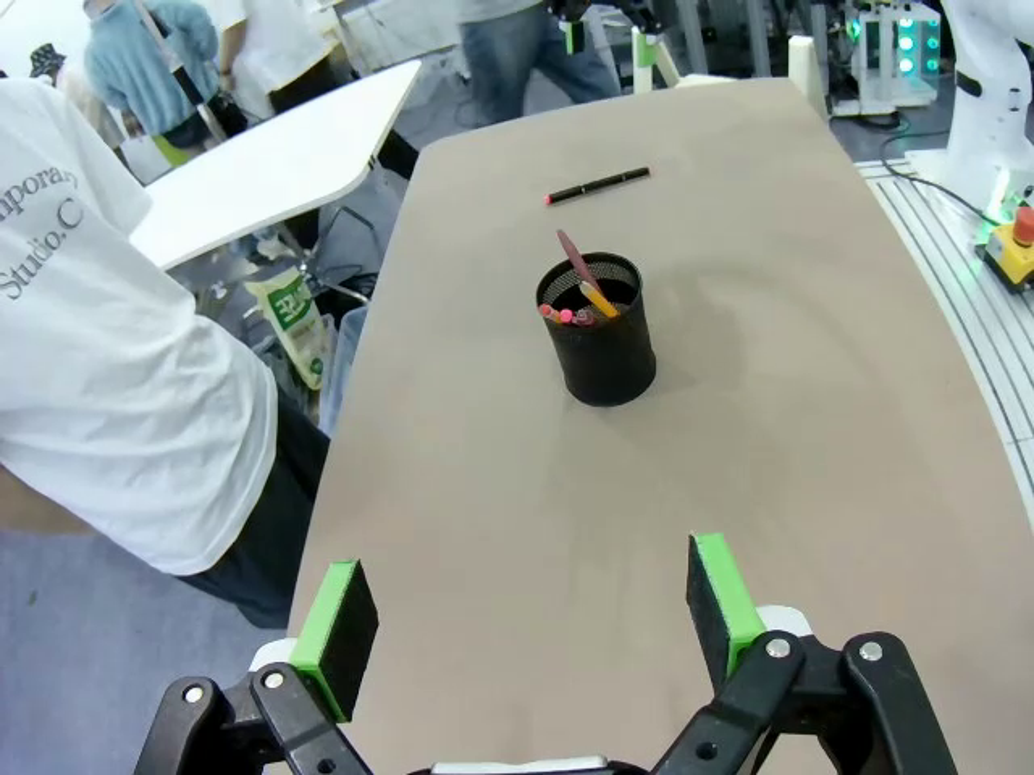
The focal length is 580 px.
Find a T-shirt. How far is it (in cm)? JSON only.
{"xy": [138, 412], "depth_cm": 53.3}
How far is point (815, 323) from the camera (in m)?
0.476
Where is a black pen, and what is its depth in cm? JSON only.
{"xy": [643, 170], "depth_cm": 67.0}
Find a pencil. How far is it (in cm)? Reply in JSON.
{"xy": [590, 291], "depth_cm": 41.7}
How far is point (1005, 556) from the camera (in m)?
0.307
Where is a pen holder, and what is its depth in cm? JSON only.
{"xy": [608, 362], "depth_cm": 44.4}
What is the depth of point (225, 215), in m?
1.040
